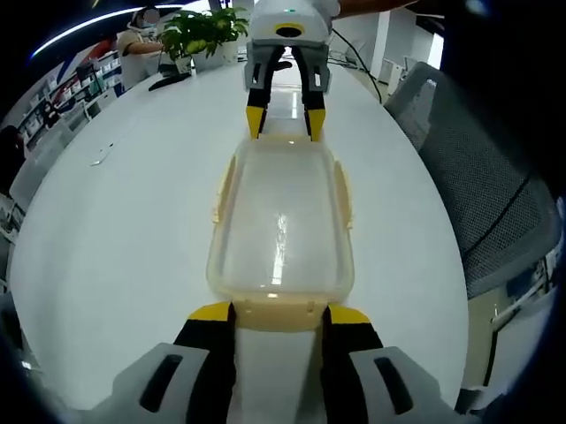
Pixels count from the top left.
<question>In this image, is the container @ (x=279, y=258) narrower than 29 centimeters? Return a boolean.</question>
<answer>True</answer>
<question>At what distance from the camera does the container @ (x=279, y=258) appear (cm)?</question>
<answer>Around 14.2 centimeters.</answer>
